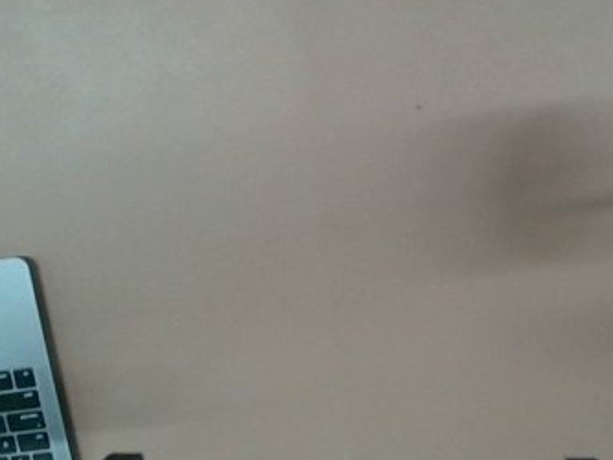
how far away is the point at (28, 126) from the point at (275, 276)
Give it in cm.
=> approximately 23 centimeters
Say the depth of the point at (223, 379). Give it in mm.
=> approximately 604 millimeters
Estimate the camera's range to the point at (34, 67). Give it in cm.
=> approximately 58 centimeters
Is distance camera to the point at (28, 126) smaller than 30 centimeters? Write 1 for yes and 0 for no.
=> 0
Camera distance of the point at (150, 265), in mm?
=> approximately 596 millimeters
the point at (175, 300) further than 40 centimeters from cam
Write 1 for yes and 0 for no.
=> 1
